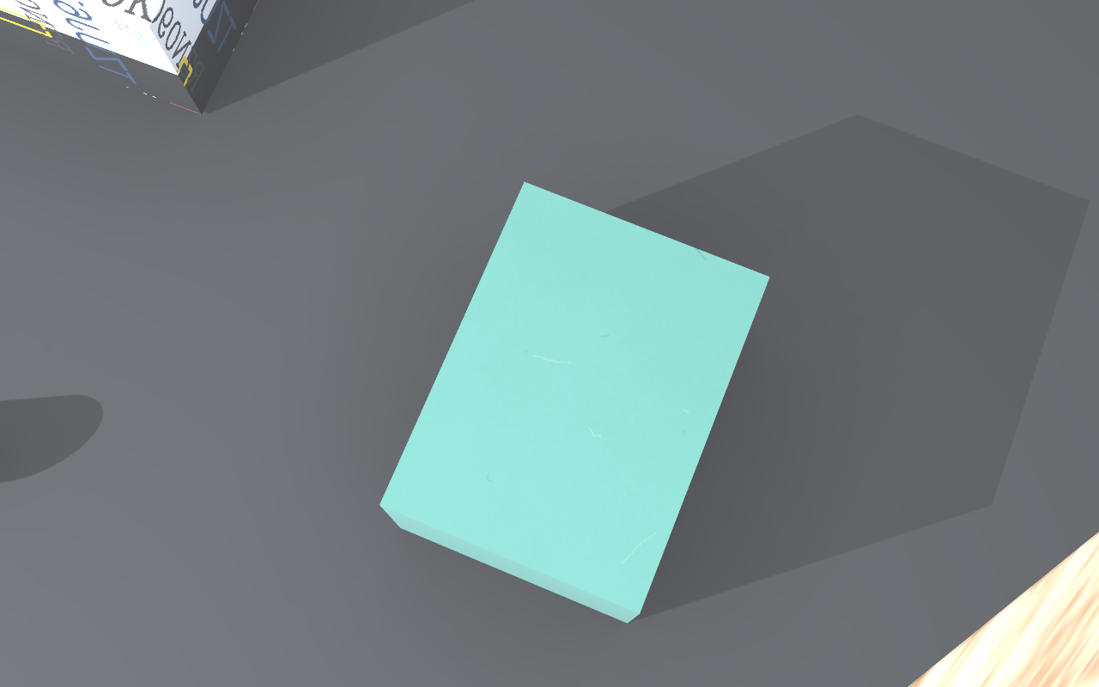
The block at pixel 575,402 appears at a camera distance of 22.6 centimeters.
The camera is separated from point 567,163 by 27.4 centimeters.
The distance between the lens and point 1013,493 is 25.5 centimeters.
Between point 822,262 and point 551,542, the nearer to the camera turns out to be point 551,542.
